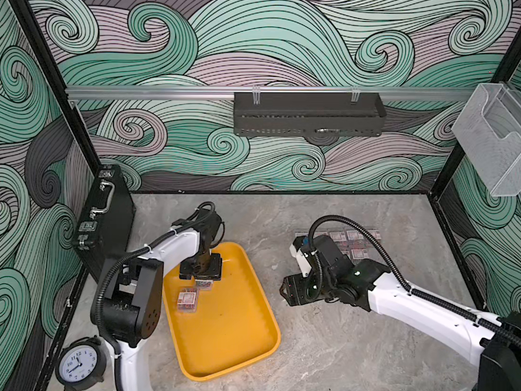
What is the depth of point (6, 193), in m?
0.781
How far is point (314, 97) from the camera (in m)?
0.959
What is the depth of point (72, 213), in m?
1.052
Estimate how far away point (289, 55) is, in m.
0.907
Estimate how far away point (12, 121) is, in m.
0.790
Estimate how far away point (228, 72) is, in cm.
96.0
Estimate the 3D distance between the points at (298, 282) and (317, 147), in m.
0.564
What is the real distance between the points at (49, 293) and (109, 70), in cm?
63.2
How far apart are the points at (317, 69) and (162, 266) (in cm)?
69.7
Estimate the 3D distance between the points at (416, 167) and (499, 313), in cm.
52.3
